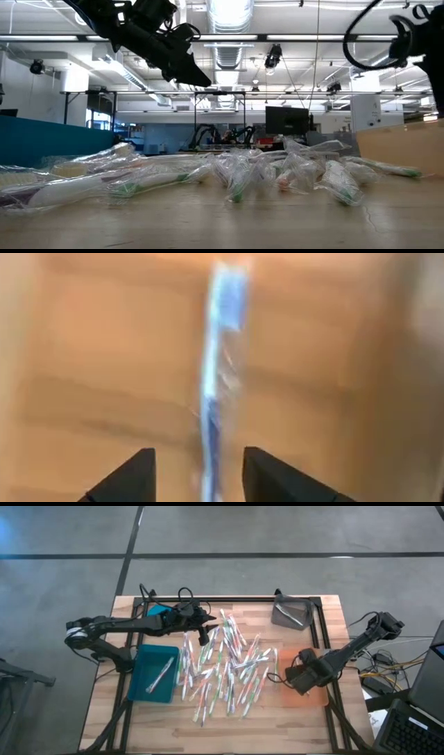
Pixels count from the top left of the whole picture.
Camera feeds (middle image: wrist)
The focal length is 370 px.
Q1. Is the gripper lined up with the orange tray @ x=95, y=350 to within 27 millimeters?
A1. no

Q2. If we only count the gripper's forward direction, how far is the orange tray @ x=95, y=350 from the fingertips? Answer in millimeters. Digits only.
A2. 88

